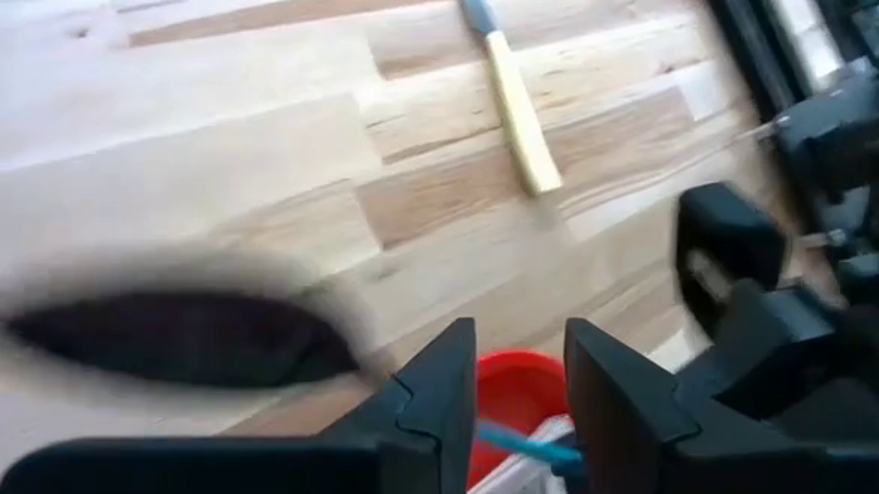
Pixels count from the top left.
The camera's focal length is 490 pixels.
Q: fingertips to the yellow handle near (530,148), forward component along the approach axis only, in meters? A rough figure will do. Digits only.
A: 0.21
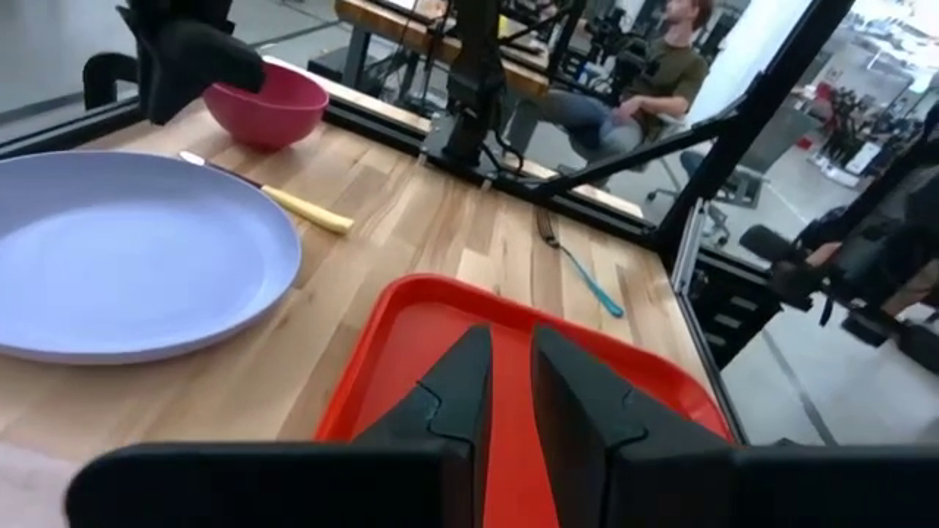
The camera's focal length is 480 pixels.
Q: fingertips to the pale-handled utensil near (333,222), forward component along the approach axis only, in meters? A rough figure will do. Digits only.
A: 0.40
